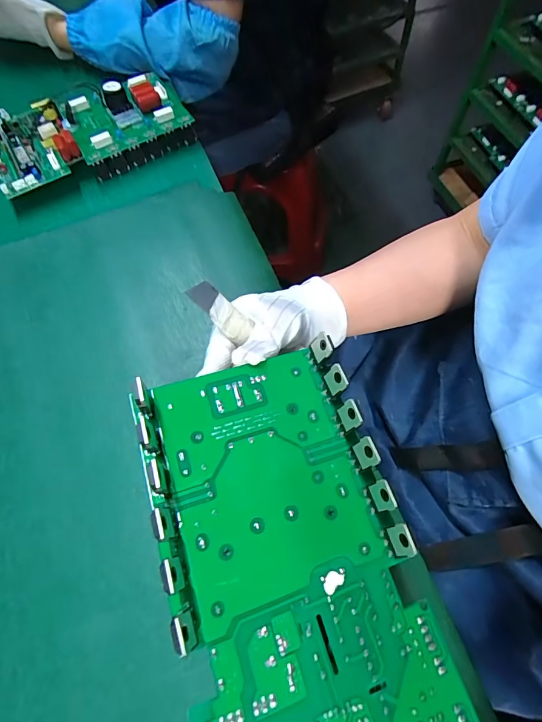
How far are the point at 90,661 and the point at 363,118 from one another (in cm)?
177.8

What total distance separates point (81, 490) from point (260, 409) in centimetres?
17.8

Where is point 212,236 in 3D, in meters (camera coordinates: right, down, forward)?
(-0.063, -0.136, 0.429)

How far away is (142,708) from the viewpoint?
0.869 ft

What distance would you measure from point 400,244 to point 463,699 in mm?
336

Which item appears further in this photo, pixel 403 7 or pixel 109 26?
pixel 403 7

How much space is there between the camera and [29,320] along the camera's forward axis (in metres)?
0.397

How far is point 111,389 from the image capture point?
355 mm

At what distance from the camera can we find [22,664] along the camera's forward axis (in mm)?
278

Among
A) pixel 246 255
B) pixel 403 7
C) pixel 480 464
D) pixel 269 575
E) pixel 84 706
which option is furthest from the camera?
pixel 403 7

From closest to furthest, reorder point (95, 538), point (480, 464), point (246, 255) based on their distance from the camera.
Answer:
point (95, 538)
point (480, 464)
point (246, 255)

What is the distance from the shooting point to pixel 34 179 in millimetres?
435

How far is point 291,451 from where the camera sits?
243mm

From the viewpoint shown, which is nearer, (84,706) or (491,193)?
(84,706)

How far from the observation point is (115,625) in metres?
0.286

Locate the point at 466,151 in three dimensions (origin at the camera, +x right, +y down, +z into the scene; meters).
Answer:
(0.564, -0.607, 1.115)

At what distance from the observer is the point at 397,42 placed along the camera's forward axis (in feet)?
4.622

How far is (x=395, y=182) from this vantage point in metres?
1.541

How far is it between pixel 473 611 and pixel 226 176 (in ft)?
2.678

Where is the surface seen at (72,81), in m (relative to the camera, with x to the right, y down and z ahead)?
(-0.297, -0.421, 0.590)

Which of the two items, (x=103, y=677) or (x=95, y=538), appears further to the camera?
(x=95, y=538)

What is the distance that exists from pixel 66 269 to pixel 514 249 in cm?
41.6

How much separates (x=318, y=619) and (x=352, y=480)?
72 millimetres
